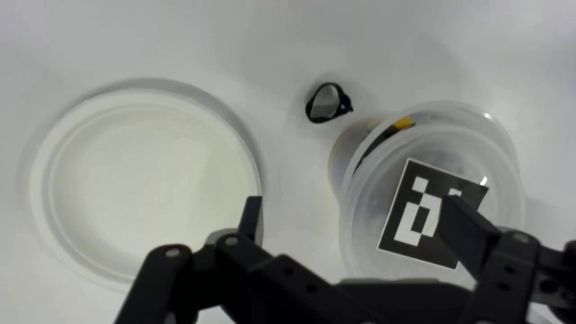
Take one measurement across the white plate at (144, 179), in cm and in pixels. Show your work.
True span ~ 14.6 cm
Opposite edges: (39, 234), (231, 121)
Span in the image = sqrt((231 - 39)**2 + (234 - 121)**2) = 223 px
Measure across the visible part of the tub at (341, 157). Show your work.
True span ~ 11.1 cm
Opposite edges: (339, 212), (521, 184)
Span in the image = sqrt((521 - 339)**2 + (212 - 184)**2) = 184 px
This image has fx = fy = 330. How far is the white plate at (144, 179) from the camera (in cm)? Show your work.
Distance = focal length * true span / span in the image = 330 * 14.6 / 223 = 21.6 cm
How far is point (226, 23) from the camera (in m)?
0.220
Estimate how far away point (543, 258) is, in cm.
11.1
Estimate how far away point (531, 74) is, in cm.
27.4
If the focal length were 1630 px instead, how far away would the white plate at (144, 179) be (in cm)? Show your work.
Distance = focal length * true span / span in the image = 1630 * 14.6 / 223 = 106.7 cm
